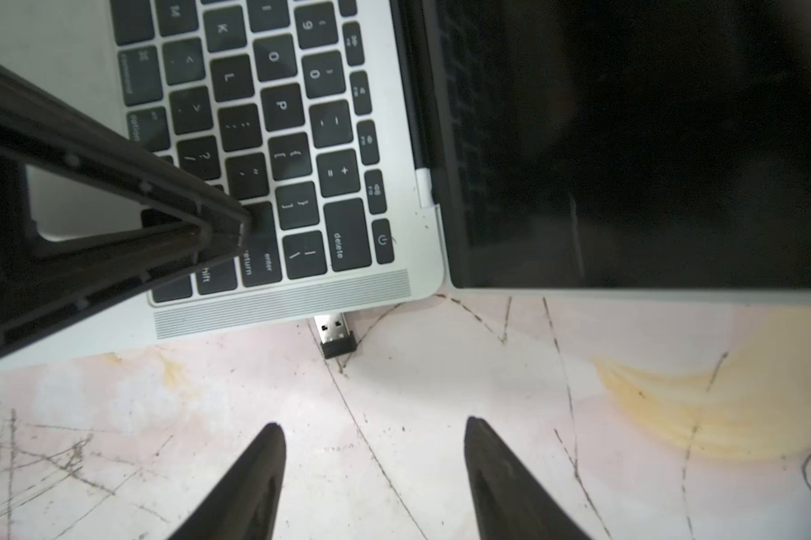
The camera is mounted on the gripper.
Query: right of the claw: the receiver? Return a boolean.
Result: False
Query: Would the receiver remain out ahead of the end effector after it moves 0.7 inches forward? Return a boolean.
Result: True
